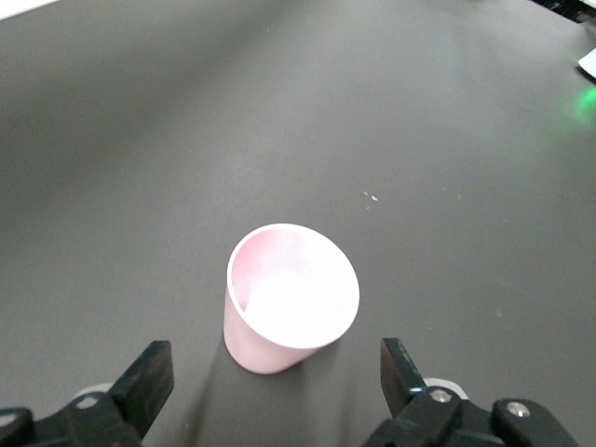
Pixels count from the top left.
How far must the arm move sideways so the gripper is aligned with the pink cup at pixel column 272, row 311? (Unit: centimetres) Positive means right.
-1.1

